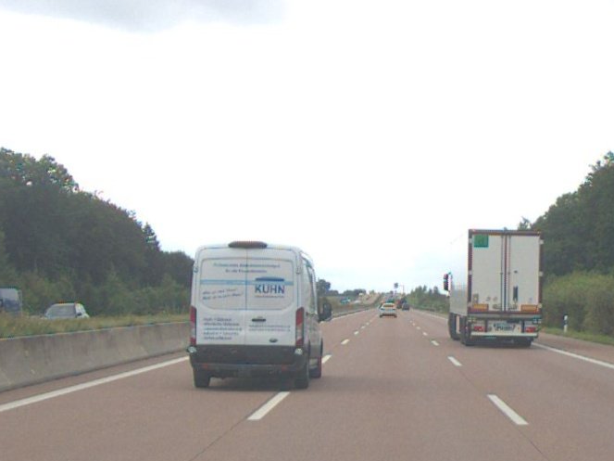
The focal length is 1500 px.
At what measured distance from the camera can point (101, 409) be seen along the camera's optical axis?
68.9 ft

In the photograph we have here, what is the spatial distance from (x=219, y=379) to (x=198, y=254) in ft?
6.24

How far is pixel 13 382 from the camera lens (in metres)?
25.5

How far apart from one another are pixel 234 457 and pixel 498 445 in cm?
310

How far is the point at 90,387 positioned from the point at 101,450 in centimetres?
1093

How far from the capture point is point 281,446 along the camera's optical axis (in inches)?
621

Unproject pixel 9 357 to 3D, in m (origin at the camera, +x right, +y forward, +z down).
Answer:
(-5.09, 26.15, 2.10)

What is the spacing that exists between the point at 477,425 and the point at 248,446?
12.8 feet

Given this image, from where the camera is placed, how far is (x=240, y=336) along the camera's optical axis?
23.4 metres

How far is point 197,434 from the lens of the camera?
17048 mm

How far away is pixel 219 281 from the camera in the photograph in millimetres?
23557

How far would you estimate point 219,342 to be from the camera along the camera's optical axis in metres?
23.4

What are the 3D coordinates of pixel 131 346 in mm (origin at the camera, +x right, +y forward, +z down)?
(-4342, 37689, 2752)

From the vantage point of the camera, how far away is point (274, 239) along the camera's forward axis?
932 inches

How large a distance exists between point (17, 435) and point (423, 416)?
5.56 m

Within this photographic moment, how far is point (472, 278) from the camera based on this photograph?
1972 inches

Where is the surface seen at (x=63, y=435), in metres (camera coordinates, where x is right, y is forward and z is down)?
(-2.72, 16.97, 2.19)

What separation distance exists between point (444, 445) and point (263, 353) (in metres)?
7.80
